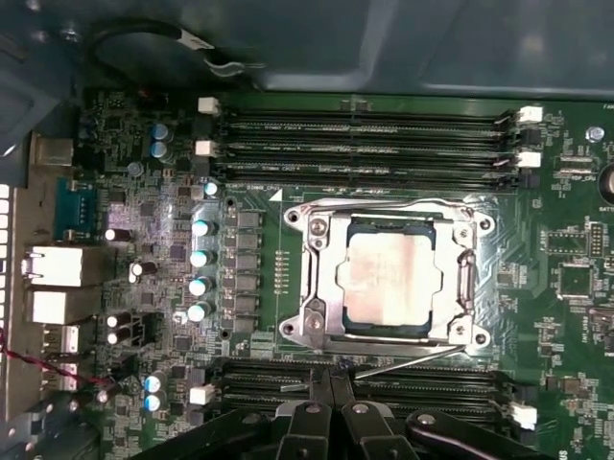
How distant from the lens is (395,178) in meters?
0.187

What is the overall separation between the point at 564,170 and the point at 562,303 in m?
0.066

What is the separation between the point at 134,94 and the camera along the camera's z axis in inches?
7.72

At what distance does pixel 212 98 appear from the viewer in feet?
0.573

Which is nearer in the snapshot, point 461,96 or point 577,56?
point 577,56

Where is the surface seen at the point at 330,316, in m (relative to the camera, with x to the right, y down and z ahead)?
(0.012, 0.039, 0.183)

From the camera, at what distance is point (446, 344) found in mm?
184

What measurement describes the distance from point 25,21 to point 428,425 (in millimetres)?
177

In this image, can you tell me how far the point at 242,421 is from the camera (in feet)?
0.337

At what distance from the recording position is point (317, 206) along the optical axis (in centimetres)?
18.7

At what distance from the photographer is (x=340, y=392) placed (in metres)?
0.131

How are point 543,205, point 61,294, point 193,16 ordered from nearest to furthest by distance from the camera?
point 193,16, point 61,294, point 543,205

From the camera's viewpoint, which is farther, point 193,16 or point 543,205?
point 543,205

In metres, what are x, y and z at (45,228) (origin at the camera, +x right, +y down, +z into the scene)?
(-0.122, -0.003, 0.177)

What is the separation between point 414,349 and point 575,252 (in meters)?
0.093

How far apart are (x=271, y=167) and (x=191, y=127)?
0.046 metres

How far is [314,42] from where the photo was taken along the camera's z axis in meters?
0.151

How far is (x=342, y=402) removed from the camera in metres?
0.122

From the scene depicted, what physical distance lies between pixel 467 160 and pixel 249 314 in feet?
0.432

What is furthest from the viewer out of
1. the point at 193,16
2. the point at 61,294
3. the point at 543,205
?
the point at 543,205

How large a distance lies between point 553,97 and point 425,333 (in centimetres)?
13.3

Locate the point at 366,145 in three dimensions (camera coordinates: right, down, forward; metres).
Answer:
(0.030, -0.045, 0.189)
